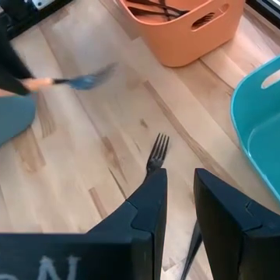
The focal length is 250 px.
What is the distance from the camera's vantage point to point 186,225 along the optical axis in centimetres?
33.2

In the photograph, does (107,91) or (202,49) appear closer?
(202,49)

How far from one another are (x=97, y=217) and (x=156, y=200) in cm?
31.9

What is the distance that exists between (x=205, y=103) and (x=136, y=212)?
34.5cm

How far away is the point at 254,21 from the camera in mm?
417

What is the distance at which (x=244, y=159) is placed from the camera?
13.39 inches

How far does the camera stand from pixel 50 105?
1.565 ft

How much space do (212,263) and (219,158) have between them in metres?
0.28

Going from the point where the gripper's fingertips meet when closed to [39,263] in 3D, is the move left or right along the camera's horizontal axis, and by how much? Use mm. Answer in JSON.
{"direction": "left", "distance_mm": 33}

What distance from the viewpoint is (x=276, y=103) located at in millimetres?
322

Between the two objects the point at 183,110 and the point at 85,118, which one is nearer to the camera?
the point at 183,110

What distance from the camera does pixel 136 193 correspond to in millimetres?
80

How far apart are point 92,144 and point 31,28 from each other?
13.51 inches

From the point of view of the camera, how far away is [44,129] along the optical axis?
0.46m

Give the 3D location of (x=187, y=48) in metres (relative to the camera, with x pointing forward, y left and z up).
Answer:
(0.374, -0.073, 0.139)

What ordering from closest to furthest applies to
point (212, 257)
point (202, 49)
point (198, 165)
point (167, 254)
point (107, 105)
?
point (212, 257)
point (167, 254)
point (198, 165)
point (202, 49)
point (107, 105)

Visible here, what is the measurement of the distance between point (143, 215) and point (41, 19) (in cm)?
62.8

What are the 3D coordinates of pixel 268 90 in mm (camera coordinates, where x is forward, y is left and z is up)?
(291, -155, 59)

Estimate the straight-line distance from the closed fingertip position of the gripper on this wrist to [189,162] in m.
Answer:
0.26

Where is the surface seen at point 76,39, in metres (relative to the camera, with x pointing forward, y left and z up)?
(0.524, 0.128, 0.204)

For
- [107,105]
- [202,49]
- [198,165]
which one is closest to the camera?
[198,165]

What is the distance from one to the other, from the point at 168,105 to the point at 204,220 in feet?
1.08

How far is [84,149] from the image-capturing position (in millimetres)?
420

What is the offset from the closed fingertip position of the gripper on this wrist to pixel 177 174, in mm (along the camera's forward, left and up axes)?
(252, -35, -32)

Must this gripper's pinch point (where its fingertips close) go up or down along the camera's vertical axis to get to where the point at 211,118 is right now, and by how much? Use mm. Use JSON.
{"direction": "up", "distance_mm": 50}

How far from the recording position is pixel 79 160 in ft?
1.36

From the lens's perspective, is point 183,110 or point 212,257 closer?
point 212,257
